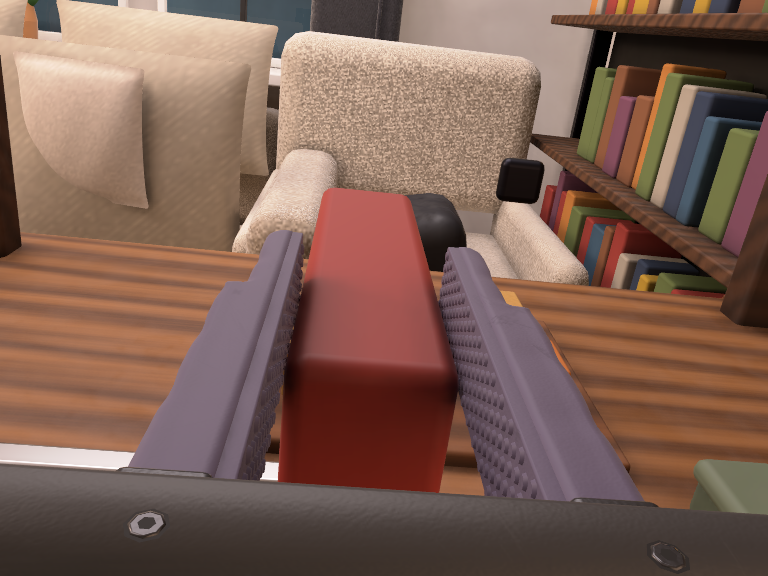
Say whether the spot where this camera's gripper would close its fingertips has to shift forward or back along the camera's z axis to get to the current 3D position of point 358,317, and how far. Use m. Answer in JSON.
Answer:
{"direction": "back", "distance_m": 0.027}

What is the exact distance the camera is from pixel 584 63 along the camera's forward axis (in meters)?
2.698

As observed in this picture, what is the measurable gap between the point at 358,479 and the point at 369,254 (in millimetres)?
89

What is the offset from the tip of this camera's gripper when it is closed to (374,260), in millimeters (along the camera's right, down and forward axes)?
(0, -5, 17)

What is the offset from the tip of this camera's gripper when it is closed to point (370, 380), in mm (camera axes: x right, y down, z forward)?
(0, 28, -51)

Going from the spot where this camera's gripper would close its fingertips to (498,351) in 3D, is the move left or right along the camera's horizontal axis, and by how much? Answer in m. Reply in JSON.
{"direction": "right", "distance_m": 0.029}

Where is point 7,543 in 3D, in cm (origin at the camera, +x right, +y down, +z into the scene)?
(-3.8, 2.6, 6.4)

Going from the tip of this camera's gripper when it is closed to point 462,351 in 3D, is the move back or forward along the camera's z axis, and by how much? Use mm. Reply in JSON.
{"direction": "back", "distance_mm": 44}

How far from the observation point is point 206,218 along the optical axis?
168.6cm

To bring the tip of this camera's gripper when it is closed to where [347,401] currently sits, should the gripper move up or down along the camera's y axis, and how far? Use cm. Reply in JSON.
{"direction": "down", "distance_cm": 3.3}

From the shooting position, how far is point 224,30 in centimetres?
201.2

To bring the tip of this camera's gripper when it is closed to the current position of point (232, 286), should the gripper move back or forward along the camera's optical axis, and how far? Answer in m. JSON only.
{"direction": "back", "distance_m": 0.052}

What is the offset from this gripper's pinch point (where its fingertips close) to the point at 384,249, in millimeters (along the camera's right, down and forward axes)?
(4, -10, 30)

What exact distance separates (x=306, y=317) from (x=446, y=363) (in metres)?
0.042

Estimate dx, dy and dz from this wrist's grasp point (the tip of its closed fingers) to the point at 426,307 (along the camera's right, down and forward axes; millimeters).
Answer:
(17, 11, -15)

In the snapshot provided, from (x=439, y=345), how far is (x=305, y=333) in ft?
0.118

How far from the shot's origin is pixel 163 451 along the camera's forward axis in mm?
96

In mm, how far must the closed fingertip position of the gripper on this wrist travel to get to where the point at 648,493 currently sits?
382

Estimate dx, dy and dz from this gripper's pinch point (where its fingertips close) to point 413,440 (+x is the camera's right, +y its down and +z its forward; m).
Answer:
(0.011, 0.044, -0.044)

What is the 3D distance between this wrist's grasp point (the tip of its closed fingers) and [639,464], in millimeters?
405
